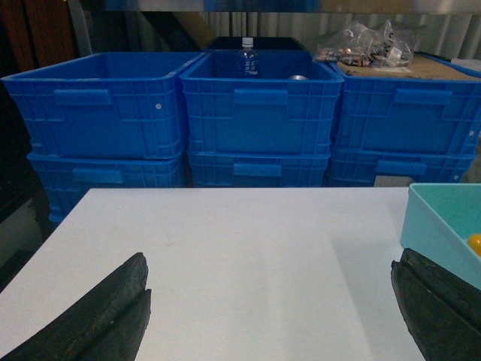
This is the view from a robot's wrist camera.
**Question:** The box at column 440, row 226 left of the gripper? Write 1 for yes and 0 for no.
**Answer:** 0

**Question:** If the hand keeps moving straight where it points, how far until the fingertips are level with the box at column 440, row 226?
**Answer:** 0.212 m

